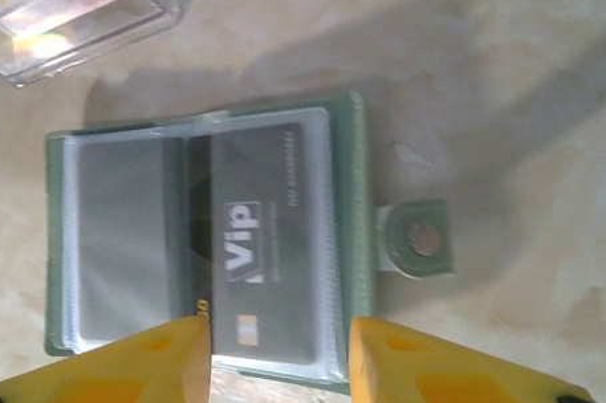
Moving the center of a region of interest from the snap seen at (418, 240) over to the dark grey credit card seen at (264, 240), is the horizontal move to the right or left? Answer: left
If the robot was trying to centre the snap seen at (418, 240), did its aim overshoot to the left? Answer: yes
